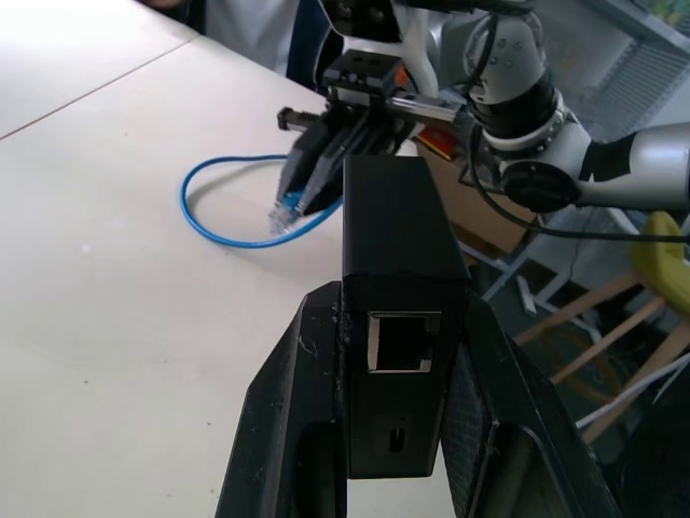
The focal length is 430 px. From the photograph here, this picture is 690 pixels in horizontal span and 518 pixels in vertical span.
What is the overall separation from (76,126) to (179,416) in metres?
0.281

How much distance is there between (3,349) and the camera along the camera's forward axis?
0.703ft

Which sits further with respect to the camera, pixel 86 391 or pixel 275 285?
pixel 275 285

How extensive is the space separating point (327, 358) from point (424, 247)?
0.027 metres

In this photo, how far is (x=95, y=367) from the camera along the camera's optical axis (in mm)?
228

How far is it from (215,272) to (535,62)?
27.7cm

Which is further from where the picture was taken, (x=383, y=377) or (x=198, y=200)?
(x=198, y=200)

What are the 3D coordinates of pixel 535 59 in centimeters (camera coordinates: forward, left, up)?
(29.9, -13.5, 14.3)

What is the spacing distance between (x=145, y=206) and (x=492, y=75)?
0.279m

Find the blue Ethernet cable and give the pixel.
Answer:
(214, 236)

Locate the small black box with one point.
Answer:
[394, 325]

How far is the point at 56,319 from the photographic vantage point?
23.7cm

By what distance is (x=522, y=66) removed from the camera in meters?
0.297

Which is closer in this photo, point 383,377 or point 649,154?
point 383,377

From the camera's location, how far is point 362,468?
89 millimetres

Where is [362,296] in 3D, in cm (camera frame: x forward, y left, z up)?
(7.2, -0.3, -0.6)

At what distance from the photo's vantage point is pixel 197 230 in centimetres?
33.6

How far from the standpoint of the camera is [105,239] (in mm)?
294

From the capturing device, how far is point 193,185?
0.377 m
